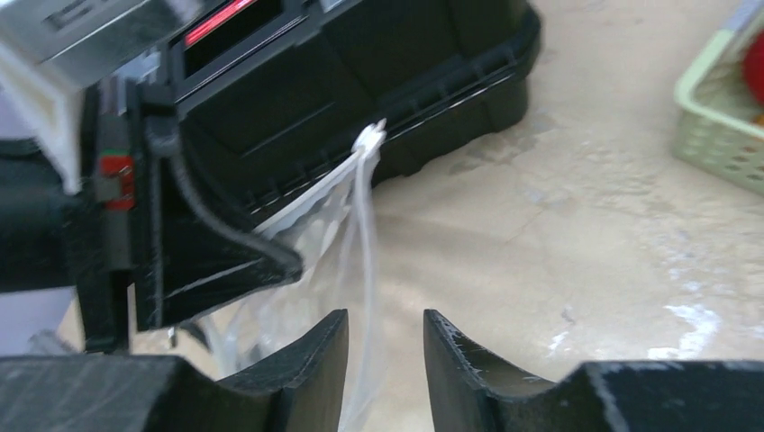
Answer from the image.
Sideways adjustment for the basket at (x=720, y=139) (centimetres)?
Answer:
23.8 centimetres right
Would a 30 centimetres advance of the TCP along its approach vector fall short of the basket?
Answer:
no
